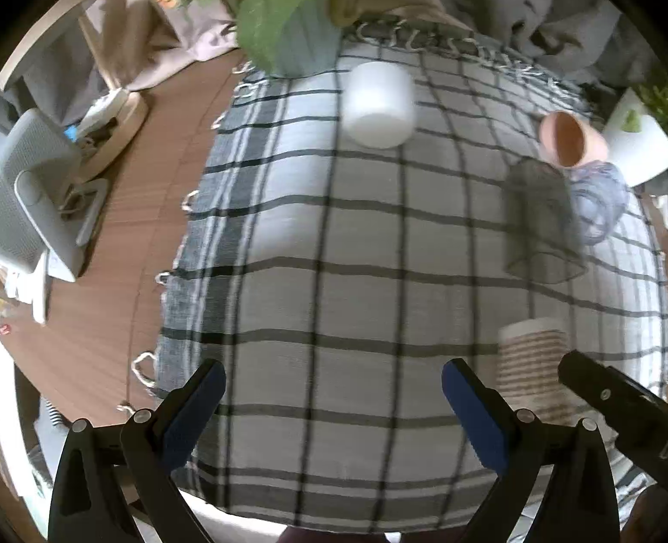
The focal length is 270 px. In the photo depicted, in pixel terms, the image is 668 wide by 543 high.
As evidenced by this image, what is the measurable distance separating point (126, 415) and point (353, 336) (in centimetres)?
22.8

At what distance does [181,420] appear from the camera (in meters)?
0.064

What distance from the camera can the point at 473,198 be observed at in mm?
206

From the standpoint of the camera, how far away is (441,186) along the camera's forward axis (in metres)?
0.209

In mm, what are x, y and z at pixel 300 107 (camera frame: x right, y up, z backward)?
(-36, 178, -245)

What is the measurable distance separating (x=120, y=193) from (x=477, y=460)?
45.6 cm

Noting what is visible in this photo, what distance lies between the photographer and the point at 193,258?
0.198 m

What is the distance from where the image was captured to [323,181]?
0.211 metres

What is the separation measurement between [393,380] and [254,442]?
11.0 centimetres

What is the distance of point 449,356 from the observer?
0.169 m

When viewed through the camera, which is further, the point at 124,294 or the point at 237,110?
the point at 237,110

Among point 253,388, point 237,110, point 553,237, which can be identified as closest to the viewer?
point 253,388

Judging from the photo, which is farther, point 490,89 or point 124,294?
point 490,89

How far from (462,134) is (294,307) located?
0.790ft

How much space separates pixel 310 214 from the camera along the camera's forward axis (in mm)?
203

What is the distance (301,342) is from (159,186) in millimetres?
227

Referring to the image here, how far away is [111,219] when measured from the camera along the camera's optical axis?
0.226 meters

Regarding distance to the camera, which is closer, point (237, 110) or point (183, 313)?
point (183, 313)

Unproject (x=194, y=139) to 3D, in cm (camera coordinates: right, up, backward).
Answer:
(-16.0, 15.5, -24.9)

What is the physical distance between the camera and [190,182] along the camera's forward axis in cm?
22.8

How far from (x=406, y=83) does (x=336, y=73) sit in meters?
0.136

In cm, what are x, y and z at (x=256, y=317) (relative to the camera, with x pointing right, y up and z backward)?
(-5.6, -3.3, -18.2)

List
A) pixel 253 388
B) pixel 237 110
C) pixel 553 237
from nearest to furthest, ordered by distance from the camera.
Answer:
pixel 253 388, pixel 553 237, pixel 237 110
